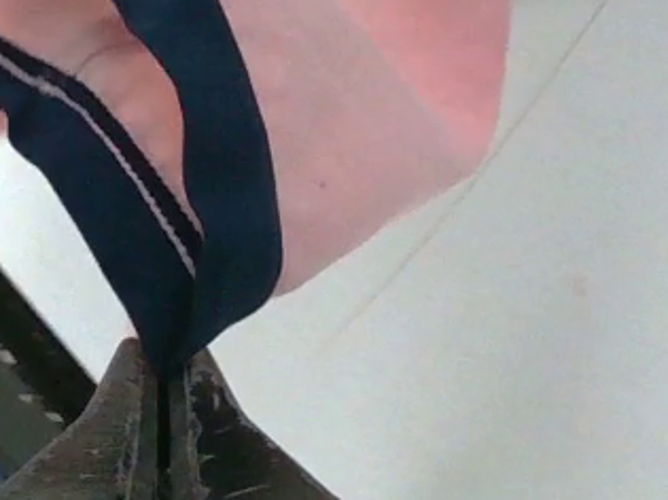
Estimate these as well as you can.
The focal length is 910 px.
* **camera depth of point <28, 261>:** 375 mm
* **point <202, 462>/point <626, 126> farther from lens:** point <626, 126>
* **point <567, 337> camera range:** 264 mm
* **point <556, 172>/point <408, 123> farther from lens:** point <556, 172>
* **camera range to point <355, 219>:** 147 mm
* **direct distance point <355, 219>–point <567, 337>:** 134 mm
